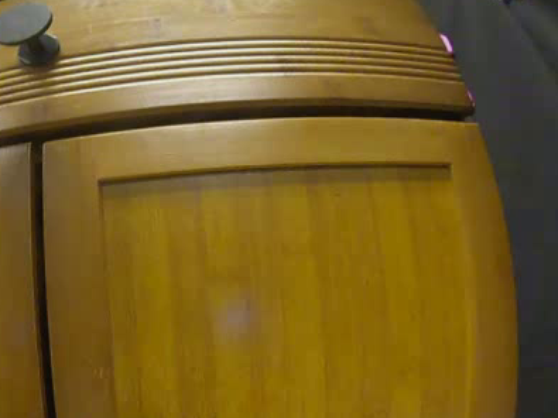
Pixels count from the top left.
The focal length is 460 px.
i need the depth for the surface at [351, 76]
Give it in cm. It's about 29.8 centimetres away.
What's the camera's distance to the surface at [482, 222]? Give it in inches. 11.0 inches from the camera.
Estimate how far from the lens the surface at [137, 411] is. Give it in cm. The depth is 21.3 centimetres.
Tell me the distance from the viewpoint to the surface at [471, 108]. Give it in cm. It's roughly 30.7 centimetres from the lens.
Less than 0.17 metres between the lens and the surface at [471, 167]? No.
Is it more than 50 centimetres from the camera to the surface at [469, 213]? No.
